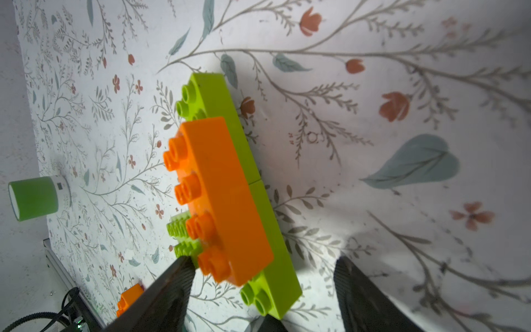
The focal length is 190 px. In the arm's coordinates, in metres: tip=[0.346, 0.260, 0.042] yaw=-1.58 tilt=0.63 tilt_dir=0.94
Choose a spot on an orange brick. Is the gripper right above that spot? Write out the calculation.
Orange brick: at (225, 224)
Where the gripper would land: (286, 244)
Gap right in the image ≈ -0.008 m
Gap up in the image ≈ 0.027 m
Image right, in the arm's axes = (cos(yaw), sin(yaw)) = (cos(-1.58), sin(-1.58)) = (-0.009, -1.000)
Image up, in the arm's axes = (-sin(yaw), cos(yaw)) = (1.000, -0.009)
Move = gap right · image right + gap up · image up = -0.008 · (-0.009, -1.000) + 0.027 · (1.000, -0.009) = (0.027, 0.008) m
Target = tip + move = (0.346, 0.260) + (0.027, 0.008) = (0.373, 0.268) m
Length of the move = √(0.027² + 0.008²) = 0.028 m
Lined up (within 0.02 m)? 0.028 ≥ 0.02, so no
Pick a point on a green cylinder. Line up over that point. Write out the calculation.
Green cylinder: at (48, 201)
Where the gripper would land: (286, 244)
Gap right in the image ≈ -0.413 m
Gap up in the image ≈ -0.035 m (measured in the arm's xy plane; from this camera angle, the point appears above the landing spot)
Image right, in the arm's axes = (cos(yaw), sin(yaw)) = (cos(-1.58), sin(-1.58)) = (-0.009, -1.000)
Image up, in the arm's axes = (-sin(yaw), cos(yaw)) = (1.000, -0.009)
Move = gap right · image right + gap up · image up = -0.413 · (-0.009, -1.000) + (-0.035) · (1.000, -0.009) = (-0.031, 0.413) m
Target = tip + move = (0.346, 0.260) + (-0.031, 0.413) = (0.315, 0.673) m
Length of the move = √((-0.031)² + 0.413²) = 0.414 m
Already lined up (within 0.02 m)? 0.414 ≥ 0.02, so no
